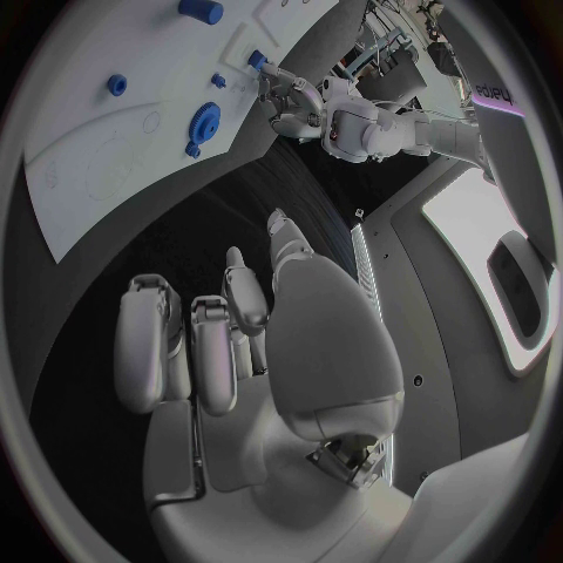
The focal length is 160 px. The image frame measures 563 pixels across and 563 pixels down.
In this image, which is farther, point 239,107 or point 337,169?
point 337,169

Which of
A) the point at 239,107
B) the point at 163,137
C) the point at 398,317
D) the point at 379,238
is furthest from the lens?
the point at 379,238

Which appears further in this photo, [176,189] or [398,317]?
[398,317]

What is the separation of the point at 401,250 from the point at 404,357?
117.9cm

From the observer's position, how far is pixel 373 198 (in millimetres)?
2503

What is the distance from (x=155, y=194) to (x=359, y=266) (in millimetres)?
2663

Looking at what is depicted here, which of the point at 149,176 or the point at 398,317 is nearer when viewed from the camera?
the point at 149,176

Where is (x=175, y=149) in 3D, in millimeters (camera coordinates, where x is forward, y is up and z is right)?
(178, 159, -154)

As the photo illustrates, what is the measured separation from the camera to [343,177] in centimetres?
241.4

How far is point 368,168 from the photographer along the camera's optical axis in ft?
7.220

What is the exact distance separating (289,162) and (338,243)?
1099 millimetres

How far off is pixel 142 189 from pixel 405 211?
2933 millimetres

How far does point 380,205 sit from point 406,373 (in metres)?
2.445

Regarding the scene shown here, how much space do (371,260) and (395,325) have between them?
3.286ft

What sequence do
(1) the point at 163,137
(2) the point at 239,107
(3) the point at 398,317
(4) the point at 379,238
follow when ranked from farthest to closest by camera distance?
1. (4) the point at 379,238
2. (3) the point at 398,317
3. (2) the point at 239,107
4. (1) the point at 163,137

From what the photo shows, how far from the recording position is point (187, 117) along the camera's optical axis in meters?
0.152

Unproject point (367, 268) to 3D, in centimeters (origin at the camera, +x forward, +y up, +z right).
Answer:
(219.6, 15.8, 139.0)

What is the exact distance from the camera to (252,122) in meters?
0.342

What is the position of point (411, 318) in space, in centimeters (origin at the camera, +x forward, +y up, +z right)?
(130.6, -32.0, 142.1)

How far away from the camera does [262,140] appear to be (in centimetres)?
51.9

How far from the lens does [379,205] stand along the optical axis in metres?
2.542

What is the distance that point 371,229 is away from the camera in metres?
2.484

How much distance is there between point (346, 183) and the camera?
2.467 metres
